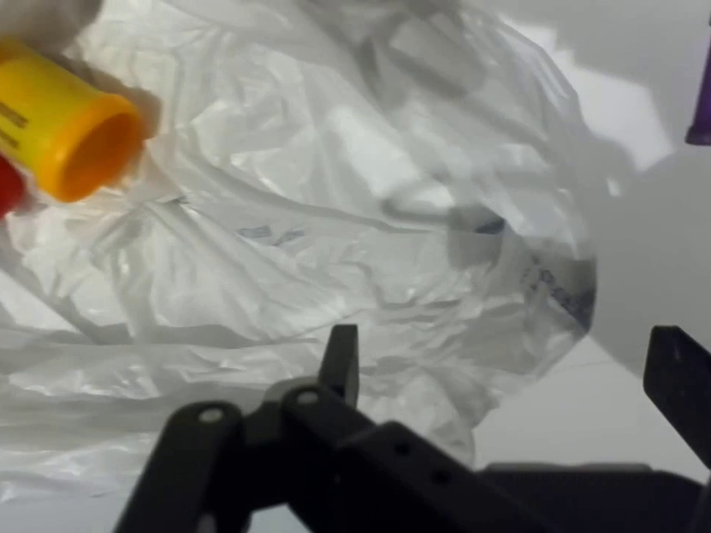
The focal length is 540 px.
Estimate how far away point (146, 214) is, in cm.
25.5
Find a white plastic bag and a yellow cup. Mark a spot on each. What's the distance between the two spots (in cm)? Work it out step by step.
White plastic bag: at (345, 193), depth ≈ 25.4 cm
Yellow cup: at (62, 126), depth ≈ 20.4 cm
Offset across the image ≈ 10.2 cm
Depth offset = 25.4 - 20.4 = 5.0 cm
Distance = √(offset across the image² + depth offset²) = √(10.2² + 5.0²) = 11.4 cm
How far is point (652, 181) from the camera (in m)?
0.25
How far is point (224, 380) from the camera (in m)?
0.28
